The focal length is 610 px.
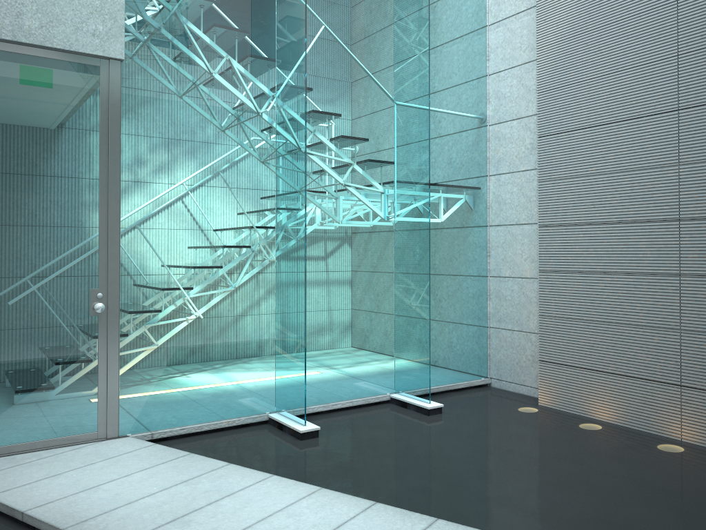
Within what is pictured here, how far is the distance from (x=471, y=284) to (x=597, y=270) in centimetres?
112

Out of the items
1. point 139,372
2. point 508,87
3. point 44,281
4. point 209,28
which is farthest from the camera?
point 508,87

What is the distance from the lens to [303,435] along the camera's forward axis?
136 inches

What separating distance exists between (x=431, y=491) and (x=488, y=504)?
26 centimetres

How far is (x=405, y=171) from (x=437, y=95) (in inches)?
29.8

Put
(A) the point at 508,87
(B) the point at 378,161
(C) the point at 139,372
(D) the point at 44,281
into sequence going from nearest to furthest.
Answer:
(D) the point at 44,281
(C) the point at 139,372
(B) the point at 378,161
(A) the point at 508,87

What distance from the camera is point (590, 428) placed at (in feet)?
12.1

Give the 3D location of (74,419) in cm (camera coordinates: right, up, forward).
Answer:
(-145, -91, 319)

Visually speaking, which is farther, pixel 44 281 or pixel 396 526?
pixel 44 281

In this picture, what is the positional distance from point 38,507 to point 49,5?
7.83 feet

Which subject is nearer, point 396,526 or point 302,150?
point 396,526

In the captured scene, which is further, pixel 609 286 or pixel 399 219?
pixel 399 219

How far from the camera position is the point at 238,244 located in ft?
12.2

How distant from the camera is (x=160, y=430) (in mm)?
3424

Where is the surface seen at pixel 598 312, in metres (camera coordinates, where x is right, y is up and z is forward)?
(1.55, -0.43, 3.87)

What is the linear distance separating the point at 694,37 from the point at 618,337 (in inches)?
70.0

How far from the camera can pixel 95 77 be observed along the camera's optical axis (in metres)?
3.27

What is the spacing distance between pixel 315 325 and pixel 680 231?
2244 millimetres

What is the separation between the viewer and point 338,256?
13.5ft

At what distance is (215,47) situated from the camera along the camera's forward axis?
364 cm

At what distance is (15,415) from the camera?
3037mm

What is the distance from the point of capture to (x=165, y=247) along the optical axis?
3458 mm

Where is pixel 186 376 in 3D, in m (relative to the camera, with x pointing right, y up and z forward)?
(-0.96, -0.76, 3.52)
